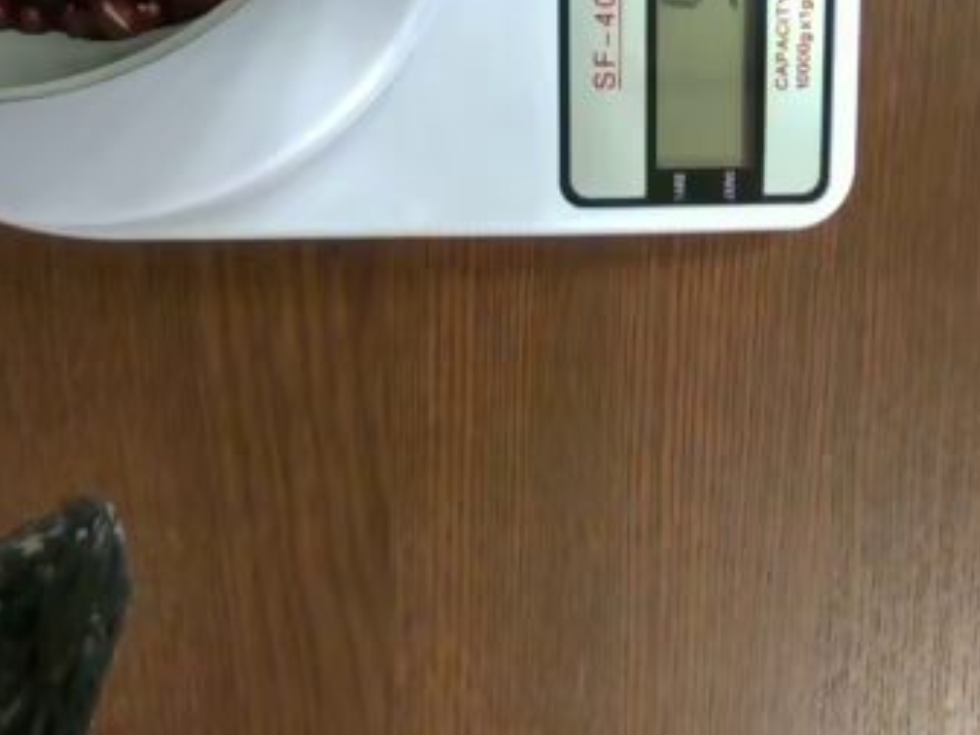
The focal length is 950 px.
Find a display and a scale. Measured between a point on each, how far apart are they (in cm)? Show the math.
Display: at (707, 135), depth ≈ 19.1 cm
Scale: at (532, 53), depth ≈ 18.3 cm
Offset in the image plane ≈ 3.8 cm
Depth offset = 19.1 - 18.3 = 0.8 cm
Total distance = √(offset in the image plane² + depth offset²) = √(3.8² + 0.8²) = 3.9 cm
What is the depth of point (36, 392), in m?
0.210
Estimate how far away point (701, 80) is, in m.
0.190
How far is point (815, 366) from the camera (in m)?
0.218
